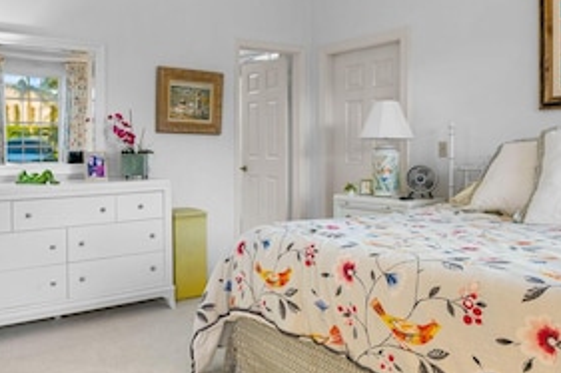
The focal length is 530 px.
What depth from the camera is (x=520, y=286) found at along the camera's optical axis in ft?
5.43

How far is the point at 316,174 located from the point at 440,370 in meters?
3.22

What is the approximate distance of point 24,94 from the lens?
10.6 ft

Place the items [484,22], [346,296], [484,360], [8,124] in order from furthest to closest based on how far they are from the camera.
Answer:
1. [484,22]
2. [8,124]
3. [346,296]
4. [484,360]

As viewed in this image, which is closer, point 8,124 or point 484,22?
point 8,124

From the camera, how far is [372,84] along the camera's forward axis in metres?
4.59

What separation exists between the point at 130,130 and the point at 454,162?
229 cm

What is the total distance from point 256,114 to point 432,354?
3.72 metres

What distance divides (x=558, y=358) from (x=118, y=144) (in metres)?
2.97

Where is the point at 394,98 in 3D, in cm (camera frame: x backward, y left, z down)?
(-441, -84, -71)

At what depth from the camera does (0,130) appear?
3.11m

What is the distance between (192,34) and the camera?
4132 mm

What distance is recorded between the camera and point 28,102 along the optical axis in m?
3.24

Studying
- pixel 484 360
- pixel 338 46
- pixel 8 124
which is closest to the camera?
pixel 484 360

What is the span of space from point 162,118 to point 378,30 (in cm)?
187

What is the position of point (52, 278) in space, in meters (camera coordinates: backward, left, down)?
(-2.97, 1.36, 0.55)

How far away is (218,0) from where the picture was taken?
4.27 meters

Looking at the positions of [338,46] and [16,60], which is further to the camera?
[338,46]

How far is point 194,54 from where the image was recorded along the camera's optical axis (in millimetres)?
4159

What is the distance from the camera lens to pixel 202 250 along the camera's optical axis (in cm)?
395

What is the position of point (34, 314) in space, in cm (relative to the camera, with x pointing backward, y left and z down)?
(-289, 143, 74)

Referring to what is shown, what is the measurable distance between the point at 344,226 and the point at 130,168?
1.68m
